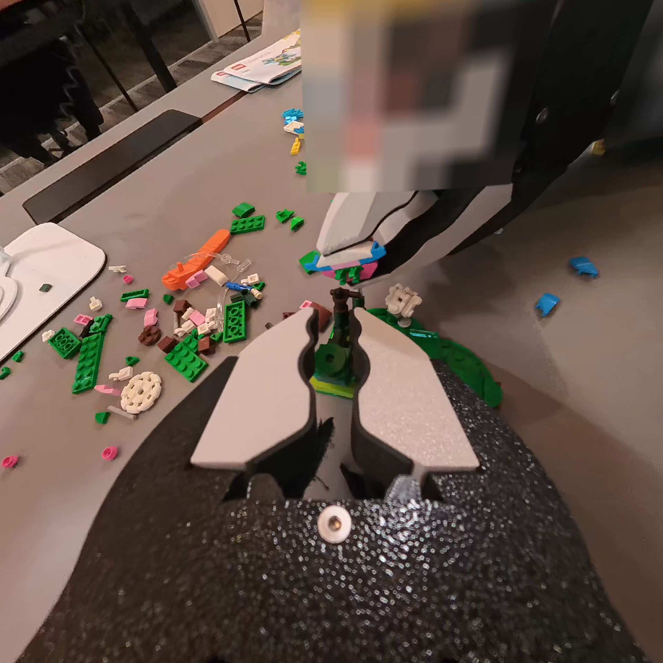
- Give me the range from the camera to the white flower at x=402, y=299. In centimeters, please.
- 16.1 centimeters
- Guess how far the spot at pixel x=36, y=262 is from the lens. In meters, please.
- 0.293 meters
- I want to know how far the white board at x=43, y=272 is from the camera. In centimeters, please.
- 28.1 centimeters
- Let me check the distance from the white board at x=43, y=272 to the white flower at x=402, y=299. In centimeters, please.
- 35.6 centimeters
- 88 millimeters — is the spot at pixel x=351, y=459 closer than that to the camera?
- no
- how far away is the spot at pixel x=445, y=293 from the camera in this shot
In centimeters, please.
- 18.4 centimeters
